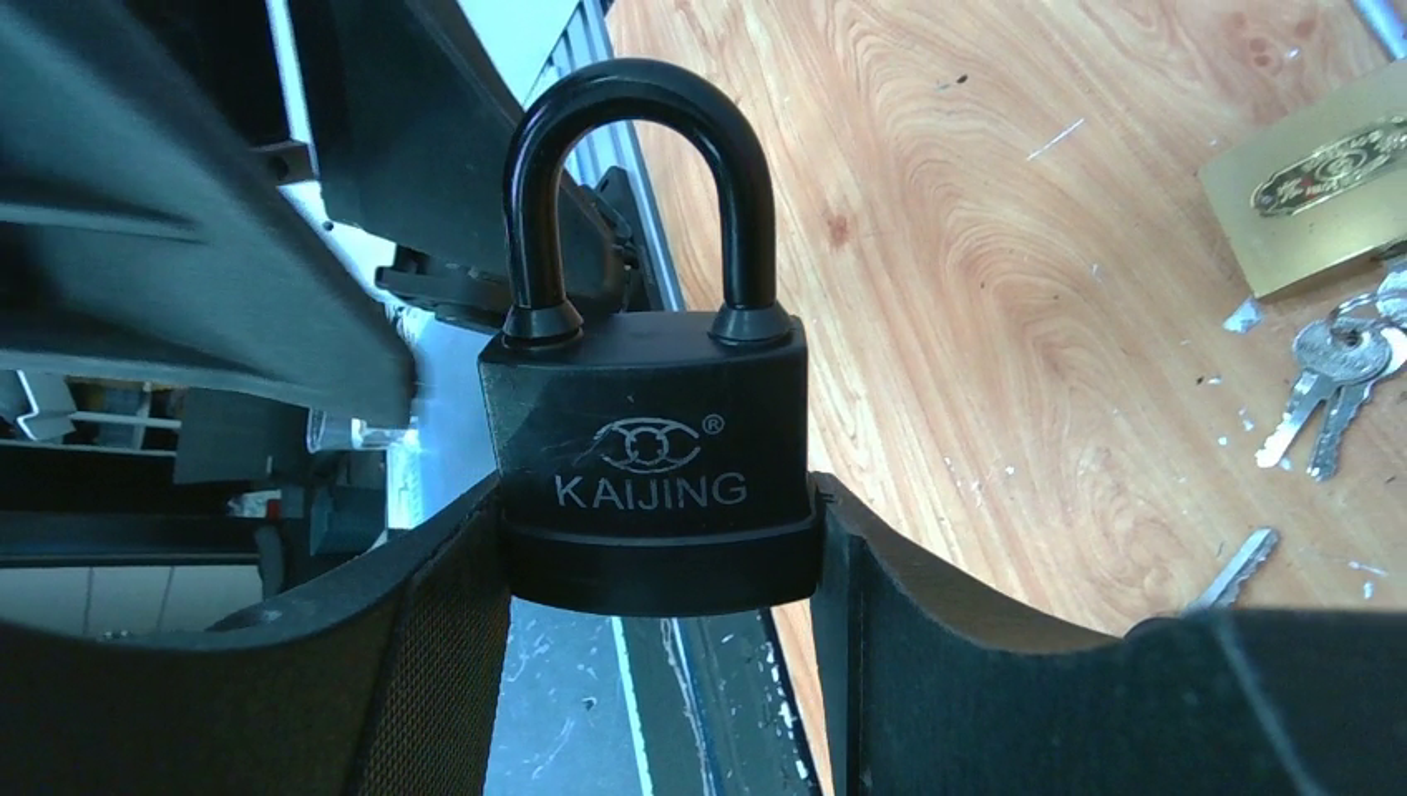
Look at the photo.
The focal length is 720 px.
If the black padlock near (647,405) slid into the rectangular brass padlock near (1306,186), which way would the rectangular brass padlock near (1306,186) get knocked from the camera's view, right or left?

Right.

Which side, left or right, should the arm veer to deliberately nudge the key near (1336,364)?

Right.

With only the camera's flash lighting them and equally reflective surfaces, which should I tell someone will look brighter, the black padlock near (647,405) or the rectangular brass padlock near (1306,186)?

The black padlock.

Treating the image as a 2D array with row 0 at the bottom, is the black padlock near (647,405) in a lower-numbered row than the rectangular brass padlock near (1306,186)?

Yes.

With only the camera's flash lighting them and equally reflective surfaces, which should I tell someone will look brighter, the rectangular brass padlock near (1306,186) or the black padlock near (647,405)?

The black padlock.

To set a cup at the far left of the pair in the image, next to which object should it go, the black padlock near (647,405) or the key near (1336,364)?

The black padlock.

